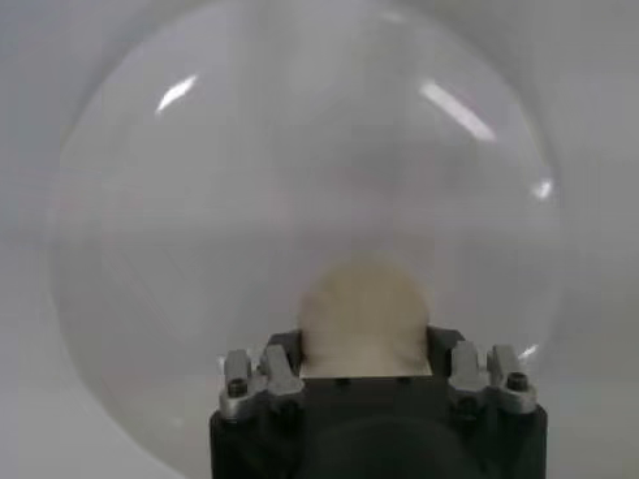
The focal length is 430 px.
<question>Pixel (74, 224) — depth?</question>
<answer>270 millimetres</answer>
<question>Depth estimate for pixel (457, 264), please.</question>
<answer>286 millimetres</answer>
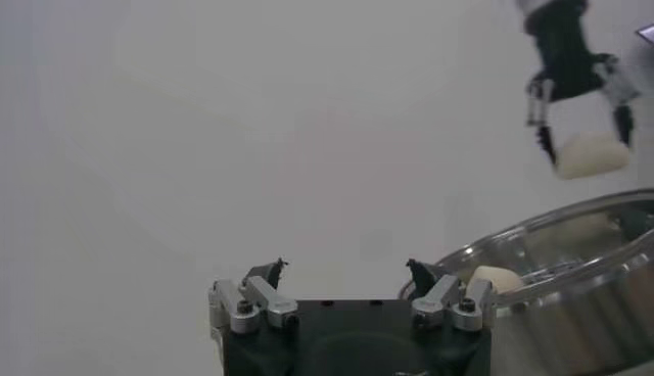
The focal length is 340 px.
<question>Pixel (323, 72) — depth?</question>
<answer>689 millimetres</answer>
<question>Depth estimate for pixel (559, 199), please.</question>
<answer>720 millimetres</answer>
